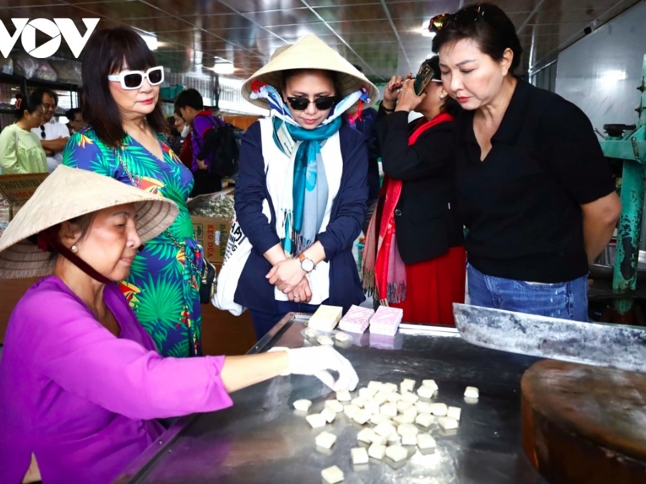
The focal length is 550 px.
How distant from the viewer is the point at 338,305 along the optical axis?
1853mm

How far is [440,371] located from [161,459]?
0.67 m

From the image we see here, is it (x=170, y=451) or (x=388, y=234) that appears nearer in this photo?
(x=170, y=451)

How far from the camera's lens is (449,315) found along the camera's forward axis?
2.07m

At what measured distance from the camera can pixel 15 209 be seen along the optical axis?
3.10 metres

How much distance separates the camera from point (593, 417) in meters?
0.90

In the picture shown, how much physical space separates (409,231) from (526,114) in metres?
0.64

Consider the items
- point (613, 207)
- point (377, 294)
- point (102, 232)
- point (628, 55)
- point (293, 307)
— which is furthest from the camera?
point (628, 55)

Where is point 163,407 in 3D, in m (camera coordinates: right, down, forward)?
(-0.29, 0.30, 0.98)

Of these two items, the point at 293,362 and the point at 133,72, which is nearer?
the point at 293,362

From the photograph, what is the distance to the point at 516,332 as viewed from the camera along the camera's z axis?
1.17 metres

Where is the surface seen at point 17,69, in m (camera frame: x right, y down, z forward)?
(-4.17, -2.35, 7.41)

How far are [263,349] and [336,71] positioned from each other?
0.96 meters

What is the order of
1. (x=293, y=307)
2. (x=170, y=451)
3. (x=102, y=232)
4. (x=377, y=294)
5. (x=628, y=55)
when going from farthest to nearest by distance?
(x=628, y=55) → (x=377, y=294) → (x=293, y=307) → (x=102, y=232) → (x=170, y=451)

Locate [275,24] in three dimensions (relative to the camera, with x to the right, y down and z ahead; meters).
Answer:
(-0.60, -2.74, 6.87)

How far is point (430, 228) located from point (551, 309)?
1.78 ft

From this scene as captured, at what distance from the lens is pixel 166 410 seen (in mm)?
986

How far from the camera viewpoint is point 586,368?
109 cm

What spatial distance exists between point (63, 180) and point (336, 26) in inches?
254

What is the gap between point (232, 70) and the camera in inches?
451

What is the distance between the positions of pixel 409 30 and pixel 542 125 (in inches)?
254

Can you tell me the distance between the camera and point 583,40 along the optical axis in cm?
795

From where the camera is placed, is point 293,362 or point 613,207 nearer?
point 293,362
